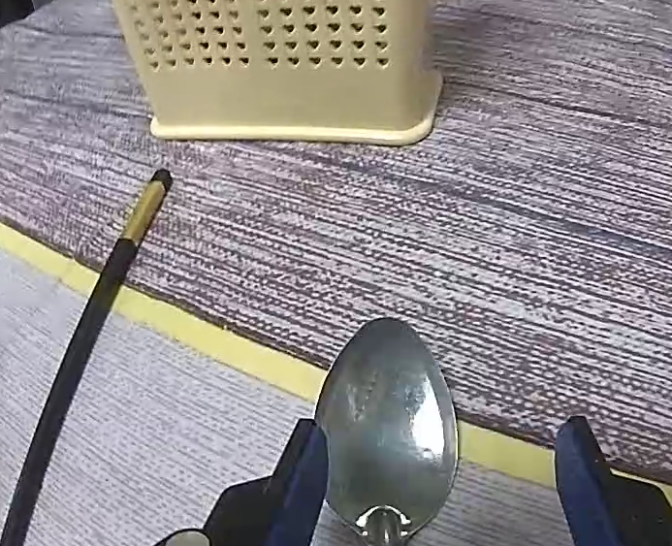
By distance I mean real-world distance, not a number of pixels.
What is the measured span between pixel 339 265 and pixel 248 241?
0.037 meters

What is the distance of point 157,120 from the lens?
0.881 ft

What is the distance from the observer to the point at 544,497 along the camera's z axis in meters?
0.137

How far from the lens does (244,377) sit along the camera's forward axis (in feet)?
0.576

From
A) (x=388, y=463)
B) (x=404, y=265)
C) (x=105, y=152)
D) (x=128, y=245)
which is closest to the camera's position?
(x=388, y=463)

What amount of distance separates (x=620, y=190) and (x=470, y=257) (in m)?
0.069

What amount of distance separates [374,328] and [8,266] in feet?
0.549

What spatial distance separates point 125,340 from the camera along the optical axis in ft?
0.628

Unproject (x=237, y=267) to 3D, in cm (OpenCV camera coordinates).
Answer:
(-3.5, -0.2, 20.6)

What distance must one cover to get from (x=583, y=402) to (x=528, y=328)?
3.0 cm

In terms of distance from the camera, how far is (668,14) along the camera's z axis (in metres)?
0.308

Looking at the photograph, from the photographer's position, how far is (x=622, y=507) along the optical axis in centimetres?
7.8

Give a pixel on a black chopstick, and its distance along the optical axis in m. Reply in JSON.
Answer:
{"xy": [90, 305], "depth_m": 0.198}

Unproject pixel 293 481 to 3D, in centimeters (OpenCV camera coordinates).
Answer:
(-0.8, 3.5, 9.7)

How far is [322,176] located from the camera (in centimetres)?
23.3

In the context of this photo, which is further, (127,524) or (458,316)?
(458,316)

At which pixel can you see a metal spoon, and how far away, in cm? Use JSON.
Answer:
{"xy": [391, 412], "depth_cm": 14.3}

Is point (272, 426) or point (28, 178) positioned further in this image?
point (28, 178)

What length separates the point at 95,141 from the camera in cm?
27.9
